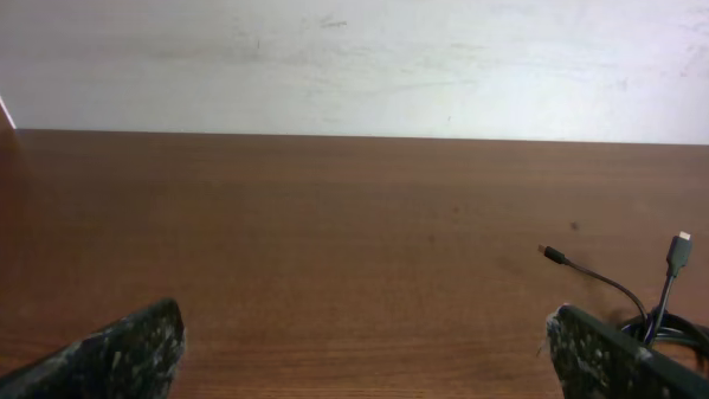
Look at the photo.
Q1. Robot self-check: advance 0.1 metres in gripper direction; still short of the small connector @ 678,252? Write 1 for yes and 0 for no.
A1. 1

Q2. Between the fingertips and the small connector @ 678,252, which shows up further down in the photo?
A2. the fingertips

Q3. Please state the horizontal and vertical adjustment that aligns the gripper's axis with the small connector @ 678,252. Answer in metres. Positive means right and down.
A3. [0.24, 0.11]

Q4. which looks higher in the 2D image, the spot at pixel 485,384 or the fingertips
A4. the fingertips

